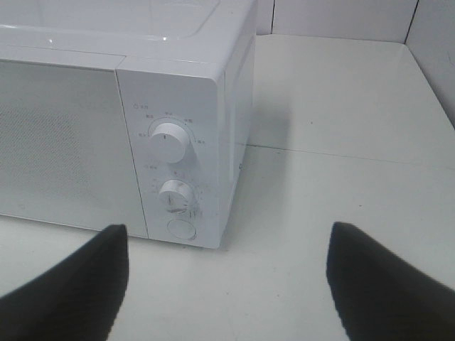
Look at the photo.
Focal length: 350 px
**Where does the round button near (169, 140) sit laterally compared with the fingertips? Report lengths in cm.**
left: 4.9 centimetres

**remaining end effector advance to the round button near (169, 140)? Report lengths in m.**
0.211 metres

